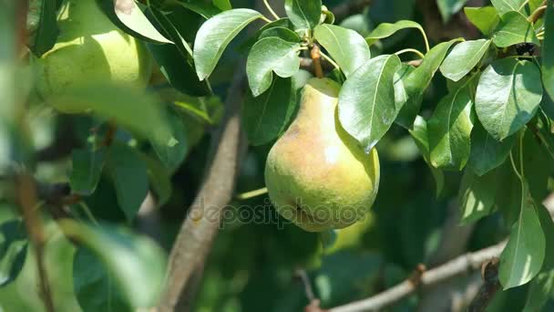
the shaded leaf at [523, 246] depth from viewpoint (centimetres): 89.9
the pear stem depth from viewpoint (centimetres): 91.8
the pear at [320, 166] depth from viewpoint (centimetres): 86.0
